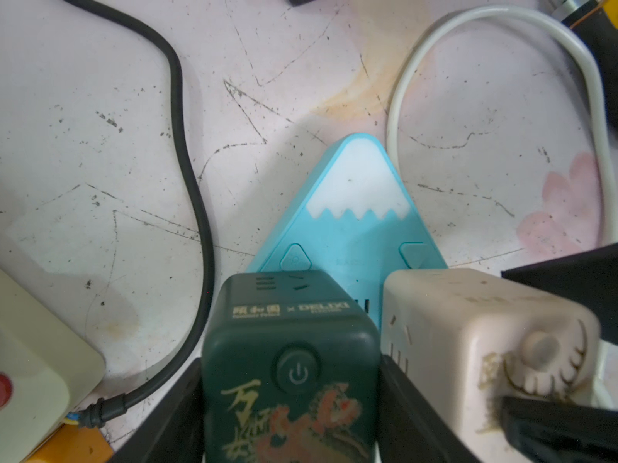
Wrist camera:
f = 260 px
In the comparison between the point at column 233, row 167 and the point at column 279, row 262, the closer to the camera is the point at column 279, row 262.
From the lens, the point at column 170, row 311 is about 157 millimeters away.
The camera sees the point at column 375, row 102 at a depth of 195 millimeters.
